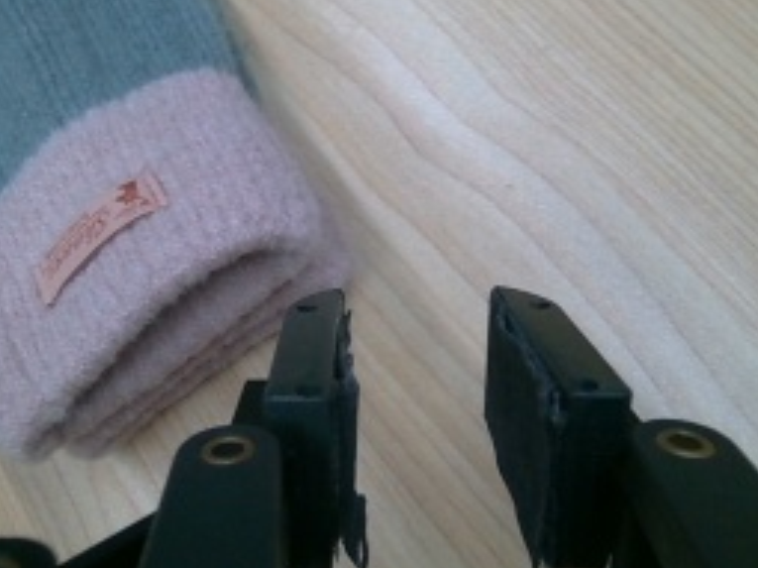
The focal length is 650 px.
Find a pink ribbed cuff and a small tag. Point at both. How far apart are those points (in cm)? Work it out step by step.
Pink ribbed cuff: at (75, 367), depth ≈ 11.7 cm
Small tag: at (135, 200), depth ≈ 12.4 cm
Gap in the image plane ≈ 3.2 cm
Depth gap = 12.4 - 11.7 = 0.7 cm
Straight-line distance = √(gap in the image plane² + depth gap²) = √(3.2² + 0.7²) = 3.3 cm
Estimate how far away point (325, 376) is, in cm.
7.8
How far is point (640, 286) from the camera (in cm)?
15.6
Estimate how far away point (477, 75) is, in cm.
17.3
